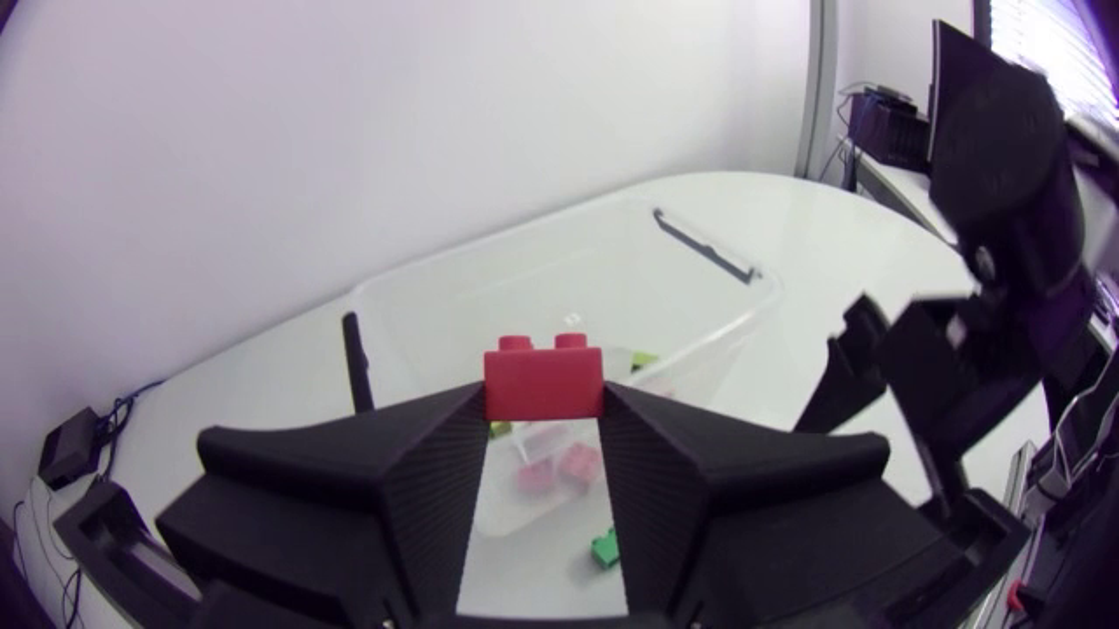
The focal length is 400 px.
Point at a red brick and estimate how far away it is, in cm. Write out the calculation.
Location: (544, 380)
Edge pixels: (483, 380), (602, 374)
Size in the image = √((602 − 483)² + (380 − 374)²) = 119 px
Actual size ≈ 3.2 cm
Depth = focal length × actual size / size in the image = 400 × 3.2 / 119 = 10.8 cm
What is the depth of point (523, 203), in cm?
71.0
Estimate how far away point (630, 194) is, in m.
0.773
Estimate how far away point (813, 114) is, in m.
0.725
